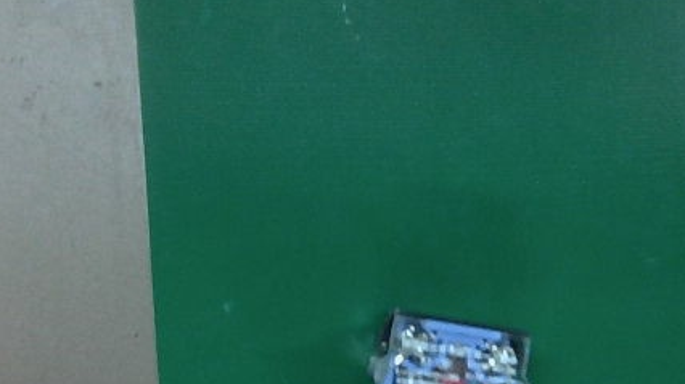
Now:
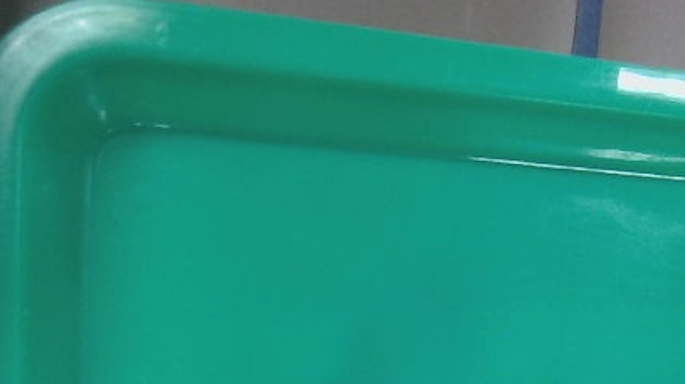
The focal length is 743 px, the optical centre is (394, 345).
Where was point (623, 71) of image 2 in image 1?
out of view
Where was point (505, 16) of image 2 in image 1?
out of view
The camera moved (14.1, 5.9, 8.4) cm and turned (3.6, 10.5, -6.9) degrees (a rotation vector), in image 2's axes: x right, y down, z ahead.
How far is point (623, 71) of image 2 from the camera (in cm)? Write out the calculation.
In image 1: out of view, so can't triangulate
Estimated depth ≈ 20.1 cm
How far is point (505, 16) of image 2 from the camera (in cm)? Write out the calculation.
In image 1: out of view, so can't triangulate
Estimated depth ≈ 23.2 cm
